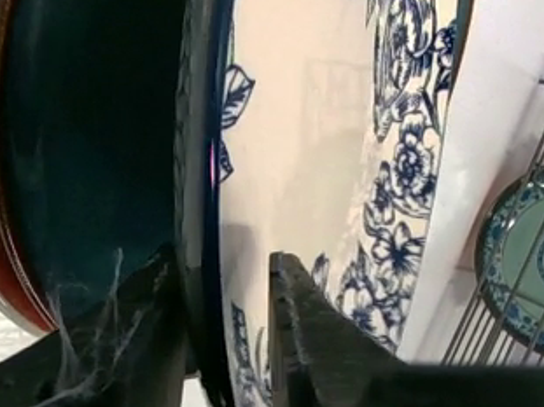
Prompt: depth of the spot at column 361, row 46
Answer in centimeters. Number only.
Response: 20.8

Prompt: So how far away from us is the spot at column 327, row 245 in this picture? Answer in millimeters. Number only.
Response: 220

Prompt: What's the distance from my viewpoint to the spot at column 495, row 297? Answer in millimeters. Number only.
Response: 523

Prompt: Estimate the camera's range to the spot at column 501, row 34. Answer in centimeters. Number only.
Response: 43.3

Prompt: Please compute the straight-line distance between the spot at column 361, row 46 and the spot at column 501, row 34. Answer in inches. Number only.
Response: 10.3

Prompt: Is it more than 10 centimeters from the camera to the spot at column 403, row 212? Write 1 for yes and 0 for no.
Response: 1

